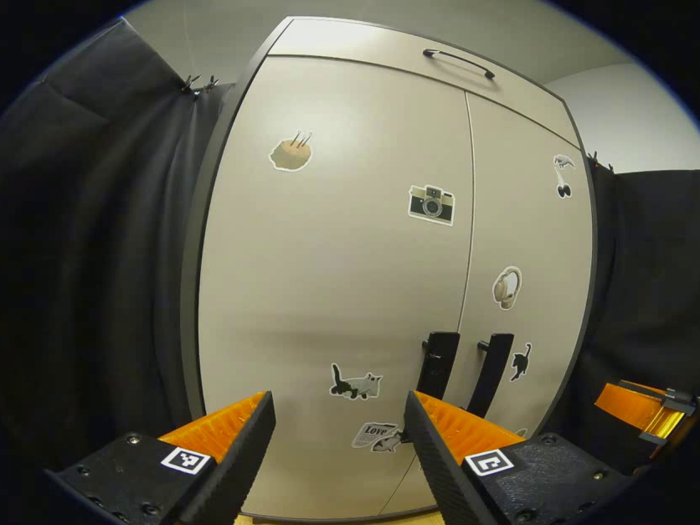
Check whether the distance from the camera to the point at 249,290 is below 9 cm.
no
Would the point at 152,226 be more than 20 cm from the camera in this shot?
yes
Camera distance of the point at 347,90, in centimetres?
about 20.2 cm
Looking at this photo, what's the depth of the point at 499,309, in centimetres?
about 23.7 cm
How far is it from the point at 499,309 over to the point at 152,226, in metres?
about 0.636 m
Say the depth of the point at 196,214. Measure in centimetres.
about 18.4 cm
